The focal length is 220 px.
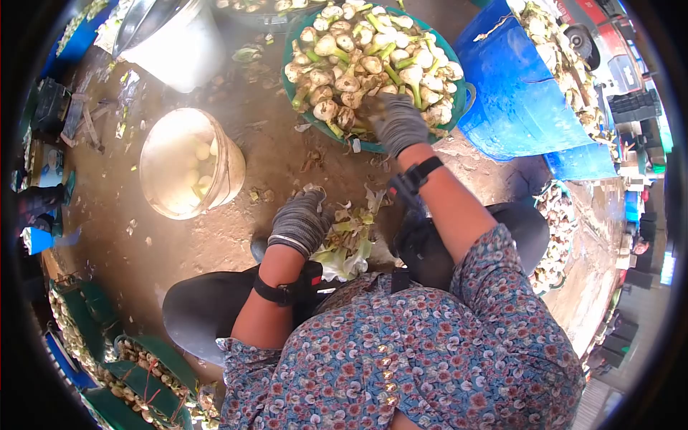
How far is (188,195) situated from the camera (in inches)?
20.86

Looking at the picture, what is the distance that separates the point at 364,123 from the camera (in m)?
0.51

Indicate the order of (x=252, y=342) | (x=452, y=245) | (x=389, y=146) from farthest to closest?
(x=389, y=146)
(x=452, y=245)
(x=252, y=342)

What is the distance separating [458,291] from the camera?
29.0cm

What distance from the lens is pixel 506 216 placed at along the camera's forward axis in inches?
13.72

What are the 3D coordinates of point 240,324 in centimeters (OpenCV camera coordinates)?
(-15.9, 18.1, 26.1)

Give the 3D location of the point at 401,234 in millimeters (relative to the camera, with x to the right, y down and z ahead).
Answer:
(153, 90, 612)

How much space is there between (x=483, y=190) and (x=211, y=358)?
0.99 metres

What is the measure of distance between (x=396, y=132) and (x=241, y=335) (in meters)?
0.41

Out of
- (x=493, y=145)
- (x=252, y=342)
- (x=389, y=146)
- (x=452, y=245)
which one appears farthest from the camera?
(x=493, y=145)

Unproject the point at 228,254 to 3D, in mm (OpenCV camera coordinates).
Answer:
(-405, 177, 652)

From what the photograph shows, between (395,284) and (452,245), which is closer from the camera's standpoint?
(452,245)

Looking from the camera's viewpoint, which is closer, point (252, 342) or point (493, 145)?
point (252, 342)

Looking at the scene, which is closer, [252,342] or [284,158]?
[252,342]

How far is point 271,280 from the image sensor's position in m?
0.27

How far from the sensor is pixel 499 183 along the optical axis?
2.596 feet

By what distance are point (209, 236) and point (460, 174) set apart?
93.1 centimetres

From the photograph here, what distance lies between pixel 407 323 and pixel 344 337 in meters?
0.07

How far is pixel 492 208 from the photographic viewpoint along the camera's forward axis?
0.37 meters

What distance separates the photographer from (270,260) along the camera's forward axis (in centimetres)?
28.7

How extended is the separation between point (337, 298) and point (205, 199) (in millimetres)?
344

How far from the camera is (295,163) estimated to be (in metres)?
0.67

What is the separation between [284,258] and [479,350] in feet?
0.87
